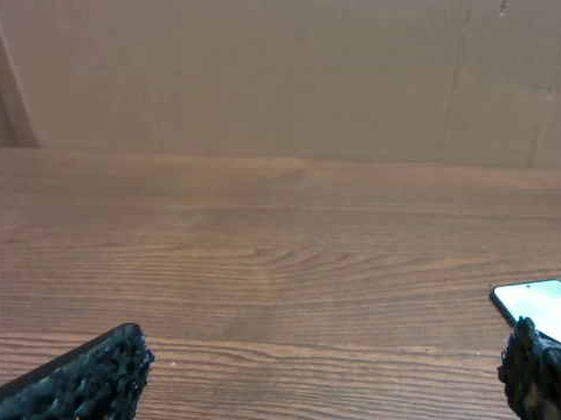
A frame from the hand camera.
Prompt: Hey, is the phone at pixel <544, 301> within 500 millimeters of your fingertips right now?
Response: yes

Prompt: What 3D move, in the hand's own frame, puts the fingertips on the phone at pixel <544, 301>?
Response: right 186 millimeters; down 146 millimeters; forward 193 millimeters

